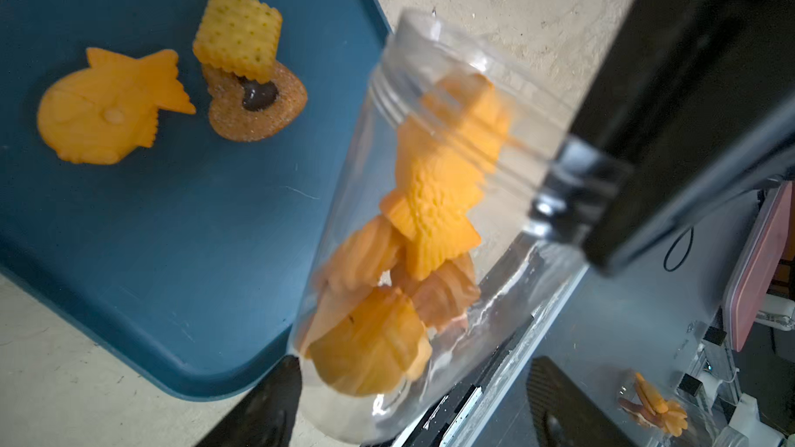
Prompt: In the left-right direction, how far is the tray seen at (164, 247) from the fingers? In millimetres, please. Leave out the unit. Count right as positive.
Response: -138

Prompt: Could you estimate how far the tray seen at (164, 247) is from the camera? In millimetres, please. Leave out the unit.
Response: 159

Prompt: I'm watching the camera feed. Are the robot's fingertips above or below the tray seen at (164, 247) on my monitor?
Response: below

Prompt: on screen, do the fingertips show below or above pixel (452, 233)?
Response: below

